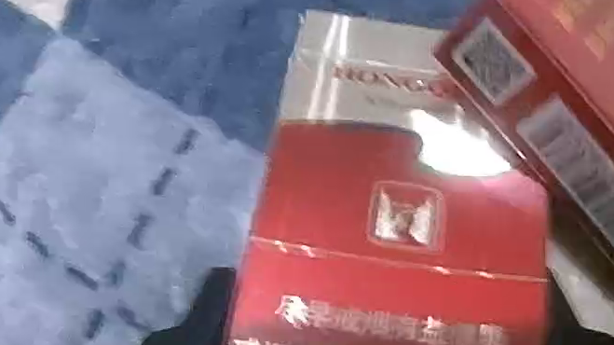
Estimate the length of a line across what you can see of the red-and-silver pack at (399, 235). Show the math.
Real span ~ 5.1 cm
Opposite edges: (255, 213), (545, 258)
Span in the image = sqrt((545 - 255)**2 + (258 - 213)**2) = 293 px
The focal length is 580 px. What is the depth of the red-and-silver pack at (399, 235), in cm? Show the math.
Distance = focal length * real span / span in the image = 580 * 5.1 / 293 = 10.1 cm
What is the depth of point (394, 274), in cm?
9.2
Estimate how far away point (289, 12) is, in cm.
15.2
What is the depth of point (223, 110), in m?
0.138
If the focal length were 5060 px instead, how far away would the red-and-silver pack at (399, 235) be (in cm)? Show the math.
Distance = focal length * real span / span in the image = 5060 * 5.1 / 293 = 88.1 cm
